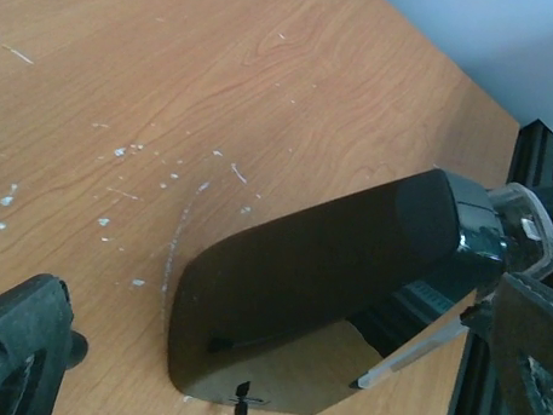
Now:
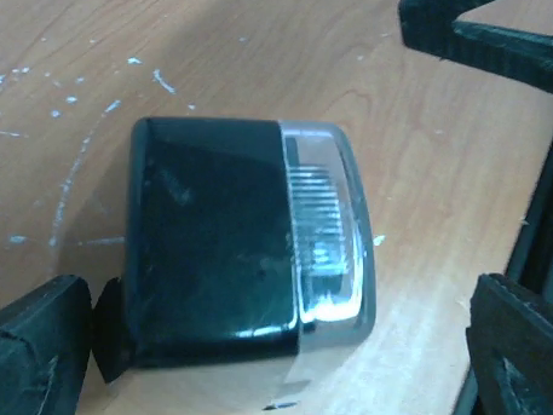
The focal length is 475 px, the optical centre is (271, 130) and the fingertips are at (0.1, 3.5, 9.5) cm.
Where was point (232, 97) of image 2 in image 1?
[286, 193]
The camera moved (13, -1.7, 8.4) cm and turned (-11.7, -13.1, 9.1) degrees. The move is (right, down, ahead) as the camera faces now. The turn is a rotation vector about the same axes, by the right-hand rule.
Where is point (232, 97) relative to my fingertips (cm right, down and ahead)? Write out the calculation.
In image 1: (286, 193)
Lens distortion: small
Without the rotation = (286, 193) rotated by (11.7, 13.1, -9.1) degrees = (399, 84)
Disparity in x = 399 - 232 = 167 px
Pixels from centre = 399 - 271 = 128 px
Depth = (focal length * move right - pixels from centre * move ahead) / disparity = (475 * 13 - 128 * 8.4) / 167 = (6175 - 1075.2) / 167 = 5099.8 / 167 = 30.5 cm
Right of the camera = (x - centre x) * depth / focal length = (232 - 271) * 30.5 / 475 = -2.5 cm
Down from the camera = (y - centre y) * depth / focal length = (97 - 130) * 30.5 / 475 = -2.1 cm
From the fingertips = (right, down, depth) - fingertips = (-2.5, -2.1, 30.5) - (0.1, 3.5, 9.5) = (-2.6, -5.6, 21.0) cm
Between the fingers? no
